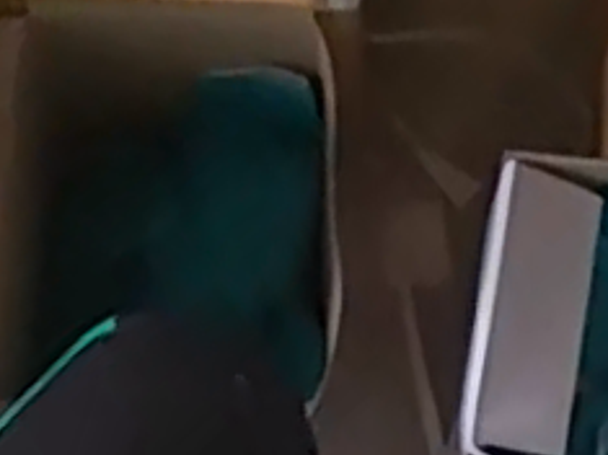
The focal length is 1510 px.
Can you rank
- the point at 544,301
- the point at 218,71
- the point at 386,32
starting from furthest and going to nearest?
the point at 386,32, the point at 218,71, the point at 544,301

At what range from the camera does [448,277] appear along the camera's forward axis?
3.665 ft

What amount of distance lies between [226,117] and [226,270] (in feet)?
0.347

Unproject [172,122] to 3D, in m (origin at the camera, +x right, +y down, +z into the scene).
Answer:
(-0.090, -0.072, 1.054)

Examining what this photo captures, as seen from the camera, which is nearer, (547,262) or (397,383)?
(547,262)

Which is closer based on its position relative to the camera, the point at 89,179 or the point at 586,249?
the point at 586,249

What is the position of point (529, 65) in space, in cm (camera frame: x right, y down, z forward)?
(18.5, -13.3, 123.4)

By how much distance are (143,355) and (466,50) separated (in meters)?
0.663

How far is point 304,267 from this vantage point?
3.429 feet

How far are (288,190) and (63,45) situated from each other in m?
0.179

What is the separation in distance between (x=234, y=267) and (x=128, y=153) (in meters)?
0.107

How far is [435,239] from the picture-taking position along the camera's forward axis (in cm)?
113.5

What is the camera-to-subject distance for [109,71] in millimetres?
1040

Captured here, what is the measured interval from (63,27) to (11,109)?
0.222 feet

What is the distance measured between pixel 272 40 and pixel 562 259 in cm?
25.1

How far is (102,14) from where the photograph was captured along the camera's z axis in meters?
1.030

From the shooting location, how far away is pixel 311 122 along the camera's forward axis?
104.2 centimetres

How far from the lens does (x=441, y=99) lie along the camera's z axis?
1.246 meters

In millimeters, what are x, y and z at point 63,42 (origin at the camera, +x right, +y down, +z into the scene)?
(-161, -124, 1037)

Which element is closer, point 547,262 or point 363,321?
point 547,262

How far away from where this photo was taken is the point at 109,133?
1057 mm

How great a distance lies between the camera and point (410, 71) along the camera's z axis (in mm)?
1235

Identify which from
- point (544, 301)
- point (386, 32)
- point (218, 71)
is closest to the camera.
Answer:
point (544, 301)
